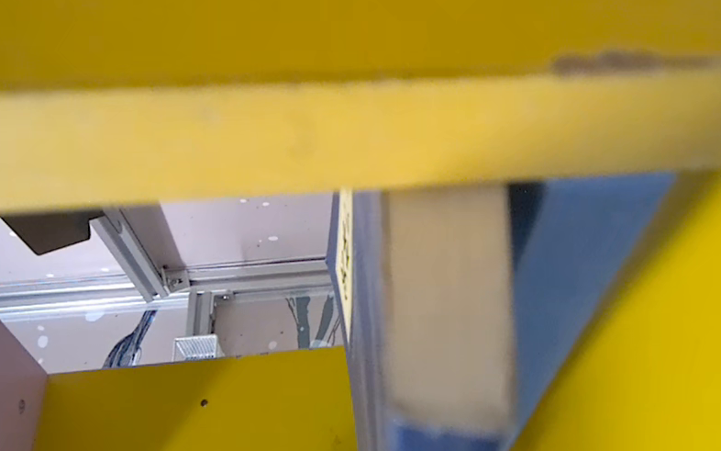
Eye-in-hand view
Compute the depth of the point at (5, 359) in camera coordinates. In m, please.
Roughly 0.488 m
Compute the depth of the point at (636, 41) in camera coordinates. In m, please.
Roughly 0.044 m
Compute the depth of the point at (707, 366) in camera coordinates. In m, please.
Roughly 0.250 m
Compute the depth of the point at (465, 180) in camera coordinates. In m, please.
Roughly 0.050 m
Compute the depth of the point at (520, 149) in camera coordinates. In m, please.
Roughly 0.048 m
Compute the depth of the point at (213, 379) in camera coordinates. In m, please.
Roughly 0.554 m
